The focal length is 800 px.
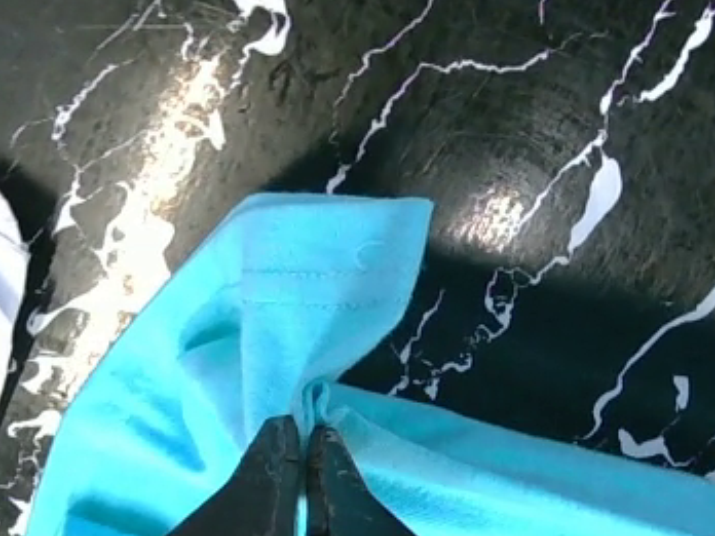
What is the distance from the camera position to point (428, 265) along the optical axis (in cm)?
23.0

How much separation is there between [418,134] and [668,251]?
0.077 meters

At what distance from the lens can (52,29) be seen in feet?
0.703

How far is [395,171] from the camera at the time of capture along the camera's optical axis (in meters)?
0.223

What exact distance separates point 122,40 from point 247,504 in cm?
15.4

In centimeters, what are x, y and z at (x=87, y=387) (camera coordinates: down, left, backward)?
(3.5, 8.0, -23.1)

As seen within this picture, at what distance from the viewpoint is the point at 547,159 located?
22.1 cm

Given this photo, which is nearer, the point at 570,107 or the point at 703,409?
the point at 570,107

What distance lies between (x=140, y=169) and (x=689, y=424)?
0.177 meters

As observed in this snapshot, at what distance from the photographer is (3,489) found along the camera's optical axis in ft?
0.835

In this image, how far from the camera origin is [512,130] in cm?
21.9

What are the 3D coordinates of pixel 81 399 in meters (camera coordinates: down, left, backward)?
(0.039, 0.082, -0.231)

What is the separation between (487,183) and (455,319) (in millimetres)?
40

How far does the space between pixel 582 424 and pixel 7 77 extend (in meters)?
0.193

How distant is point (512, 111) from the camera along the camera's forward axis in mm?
218

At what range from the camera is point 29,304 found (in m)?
0.236

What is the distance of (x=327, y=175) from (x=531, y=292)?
0.067 meters

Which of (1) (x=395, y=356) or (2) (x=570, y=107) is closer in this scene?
(2) (x=570, y=107)

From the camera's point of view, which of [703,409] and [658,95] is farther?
[703,409]

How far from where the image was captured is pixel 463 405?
24.1 cm

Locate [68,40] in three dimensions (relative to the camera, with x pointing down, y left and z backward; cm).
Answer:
(-6.0, 7.7, -21.5)
